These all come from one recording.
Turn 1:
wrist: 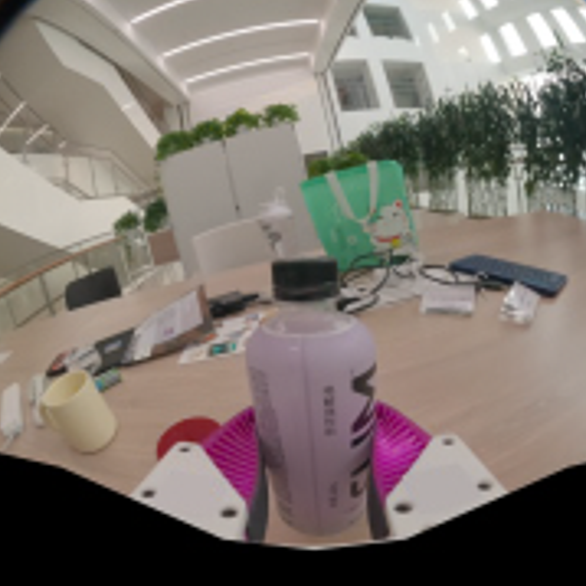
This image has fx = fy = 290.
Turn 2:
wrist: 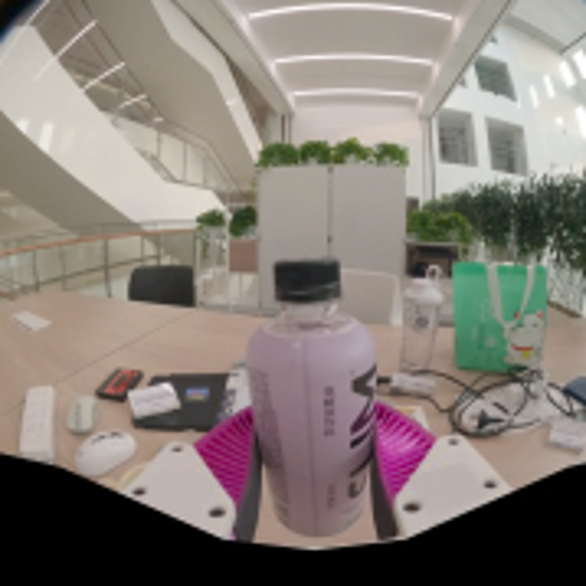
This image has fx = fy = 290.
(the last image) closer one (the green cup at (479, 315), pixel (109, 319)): the green cup at (479, 315)
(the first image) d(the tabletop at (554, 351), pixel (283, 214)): 0.60 metres
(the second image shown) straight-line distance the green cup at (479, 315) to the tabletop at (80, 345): 1.11 metres
